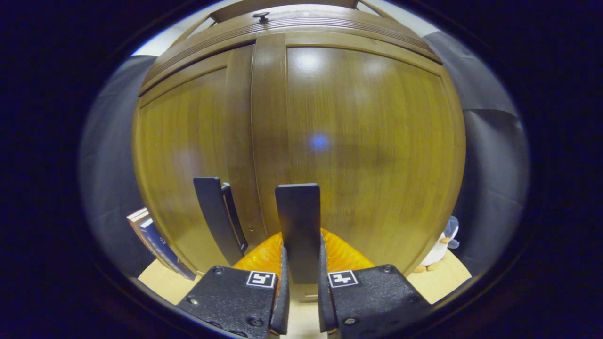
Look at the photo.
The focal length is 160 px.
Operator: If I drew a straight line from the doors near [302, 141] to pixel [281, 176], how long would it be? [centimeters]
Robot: 4.3 cm.
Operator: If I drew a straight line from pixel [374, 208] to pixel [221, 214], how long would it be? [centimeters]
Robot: 16.1 cm.
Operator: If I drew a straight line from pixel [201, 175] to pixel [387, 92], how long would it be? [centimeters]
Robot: 22.8 cm.
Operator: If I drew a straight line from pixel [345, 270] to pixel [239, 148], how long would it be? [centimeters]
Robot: 14.3 cm.
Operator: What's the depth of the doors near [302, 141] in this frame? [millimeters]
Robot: 134 mm.
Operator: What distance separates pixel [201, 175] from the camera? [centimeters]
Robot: 14.8 cm.
